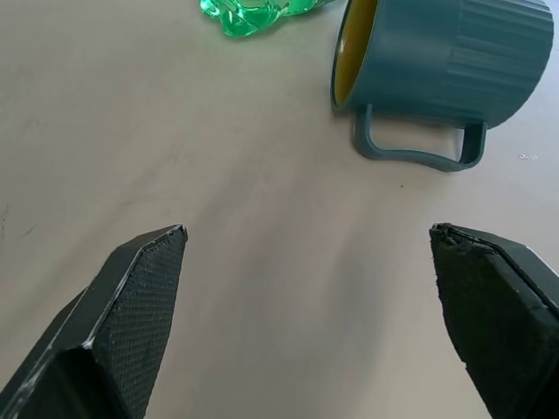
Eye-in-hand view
Checking the spot at (483, 319) against the spot at (369, 199), the farther from the camera turns out to be the spot at (369, 199).
distance from the spot at (461, 80) to the spot at (158, 296) is roughly 7 inches
The spot at (342, 327) appears at a camera distance of 6 inches.
